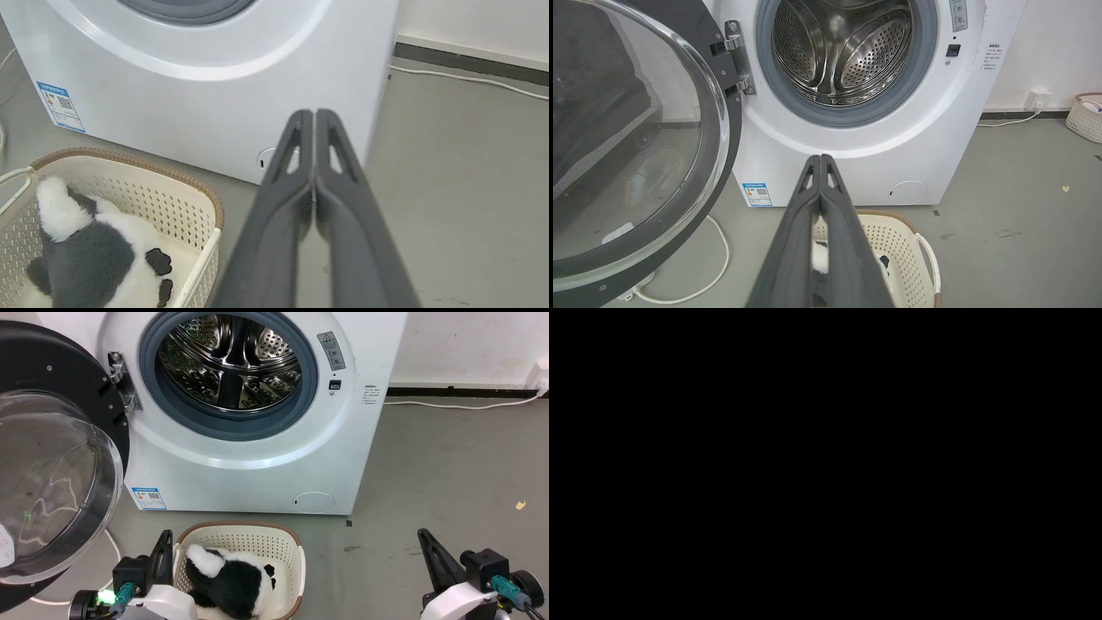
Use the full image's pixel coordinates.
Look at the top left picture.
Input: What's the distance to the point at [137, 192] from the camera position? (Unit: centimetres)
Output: 61.6 centimetres
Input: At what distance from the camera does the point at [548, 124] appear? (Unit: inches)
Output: 33.0 inches
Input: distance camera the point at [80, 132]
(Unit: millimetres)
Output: 833 millimetres
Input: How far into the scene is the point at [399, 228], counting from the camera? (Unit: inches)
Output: 26.8 inches
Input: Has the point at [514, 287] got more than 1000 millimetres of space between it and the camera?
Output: no
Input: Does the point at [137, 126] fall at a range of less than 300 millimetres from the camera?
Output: no
